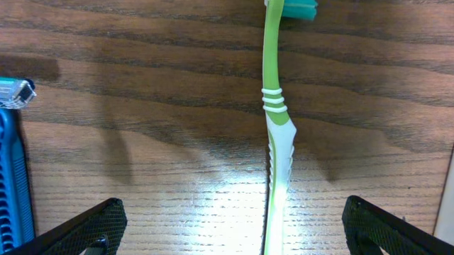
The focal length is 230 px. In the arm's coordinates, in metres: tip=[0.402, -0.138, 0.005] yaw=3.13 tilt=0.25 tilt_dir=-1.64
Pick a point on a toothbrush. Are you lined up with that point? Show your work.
Toothbrush: pixel (276, 142)
Spot straight below the gripper: (226, 193)
Offset right in the picture ~ 0.021 m
Offset up in the picture ~ 0.027 m
Picture right, in the arm's axes = (cos(yaw), sin(yaw)) = (cos(3.13), sin(3.13)) = (-1.000, 0.012)
Picture up, in the arm's axes = (-sin(yaw), cos(yaw)) = (-0.012, -1.000)
Move = offset right * picture right + offset up * picture up = 0.021 * (-1.000, 0.012) + 0.027 * (-0.012, -1.000) = (-0.021, -0.027) m
Goal = tip + move = (0.402, -0.138) + (-0.021, -0.027) = (0.381, -0.165) m
Length of the move = sqrt((-0.021)**2 + (-0.027)**2) = 0.034 m
Lined up (within 0.02 m)? 0.034 >= 0.02, so no
